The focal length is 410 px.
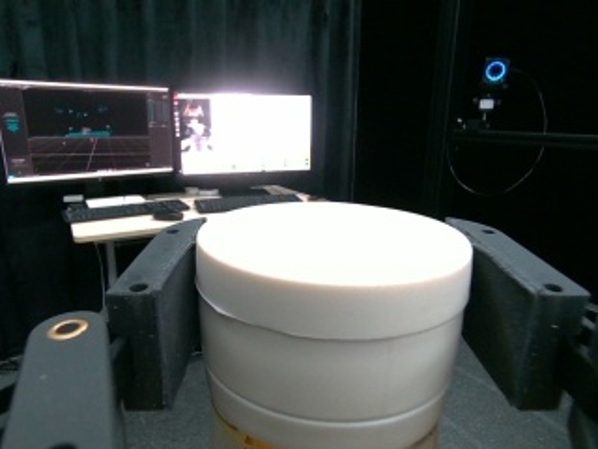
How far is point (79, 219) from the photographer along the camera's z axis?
1.56 m

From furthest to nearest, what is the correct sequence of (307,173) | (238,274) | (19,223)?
(307,173)
(19,223)
(238,274)

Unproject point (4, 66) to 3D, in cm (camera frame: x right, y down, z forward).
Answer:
(-132.0, -70.9, 175.0)

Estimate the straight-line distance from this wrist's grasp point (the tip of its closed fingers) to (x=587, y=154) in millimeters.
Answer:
1265

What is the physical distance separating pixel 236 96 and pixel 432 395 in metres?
2.09

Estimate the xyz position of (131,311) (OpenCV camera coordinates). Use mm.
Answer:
(-30, 15, 70)

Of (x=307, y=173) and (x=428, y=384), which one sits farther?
(x=307, y=173)

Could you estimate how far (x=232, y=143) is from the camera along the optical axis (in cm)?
206.4

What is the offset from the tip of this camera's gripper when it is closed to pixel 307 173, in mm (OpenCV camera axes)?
(42, -319, 2354)

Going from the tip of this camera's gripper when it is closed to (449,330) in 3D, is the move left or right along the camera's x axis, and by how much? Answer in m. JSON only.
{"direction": "right", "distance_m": 0.021}

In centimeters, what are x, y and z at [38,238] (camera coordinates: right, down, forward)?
(-126.3, 6.8, 190.2)

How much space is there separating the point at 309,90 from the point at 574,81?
156.0 centimetres

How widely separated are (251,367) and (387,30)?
1725 mm

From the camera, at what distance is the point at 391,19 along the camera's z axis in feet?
5.08

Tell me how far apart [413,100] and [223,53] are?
3.934ft

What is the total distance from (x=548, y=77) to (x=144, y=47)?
1.77m

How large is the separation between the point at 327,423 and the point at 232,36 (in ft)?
7.93

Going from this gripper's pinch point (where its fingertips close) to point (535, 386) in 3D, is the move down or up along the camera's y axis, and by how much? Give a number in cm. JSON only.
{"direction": "down", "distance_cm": 2.2}

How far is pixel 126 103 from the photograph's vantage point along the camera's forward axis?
1818 mm

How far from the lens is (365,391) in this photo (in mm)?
69

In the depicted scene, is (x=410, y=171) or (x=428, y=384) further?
(x=410, y=171)

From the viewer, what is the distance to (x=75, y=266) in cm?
200.6

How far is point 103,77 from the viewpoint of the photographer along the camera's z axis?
193.0cm

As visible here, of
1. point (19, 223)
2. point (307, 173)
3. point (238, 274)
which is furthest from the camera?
point (307, 173)

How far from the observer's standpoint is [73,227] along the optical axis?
146.5 cm

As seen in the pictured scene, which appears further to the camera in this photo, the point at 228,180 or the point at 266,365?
the point at 228,180

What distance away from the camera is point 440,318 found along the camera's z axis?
0.232ft
